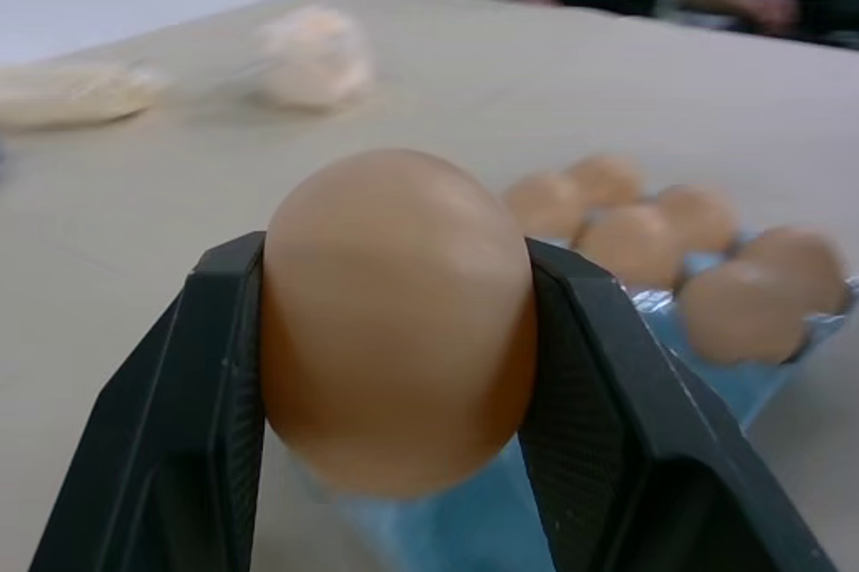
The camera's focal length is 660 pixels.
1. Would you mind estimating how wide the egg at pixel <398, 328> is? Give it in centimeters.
3.5 centimetres
